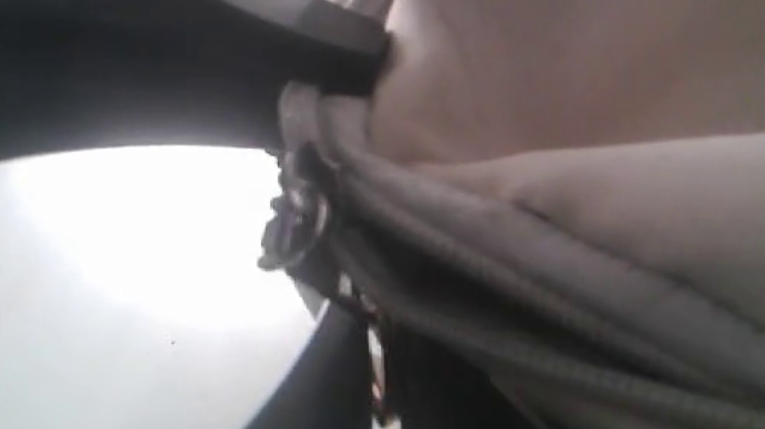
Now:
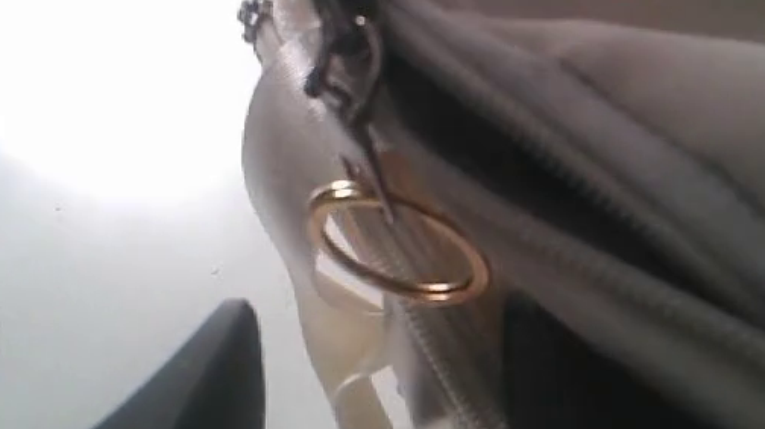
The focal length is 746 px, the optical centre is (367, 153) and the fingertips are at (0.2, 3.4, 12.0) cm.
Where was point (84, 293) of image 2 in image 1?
[207, 421]
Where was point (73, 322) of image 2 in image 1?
out of view
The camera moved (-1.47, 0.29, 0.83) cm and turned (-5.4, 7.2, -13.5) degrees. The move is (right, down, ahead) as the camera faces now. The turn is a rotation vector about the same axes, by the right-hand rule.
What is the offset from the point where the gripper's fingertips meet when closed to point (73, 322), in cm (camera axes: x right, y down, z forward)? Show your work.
Same point in image 1: out of view, so can't triangulate
Estimated depth ≈ 33.8 cm
Right of the camera = (x - centre x) · depth / focal length = (73 - 367) · 33.8 / 746 = -13.3 cm
Down from the camera = (y - centre y) · depth / focal length = (322 - 153) · 33.8 / 746 = 7.7 cm
Offset = (right, down, depth) - fingertips = (-13.3, 7.7, 33.8) - (0.2, 3.4, 12.0) = (-13.5, 4.3, 21.8) cm
If I closed now, would that point be between the fingertips? no
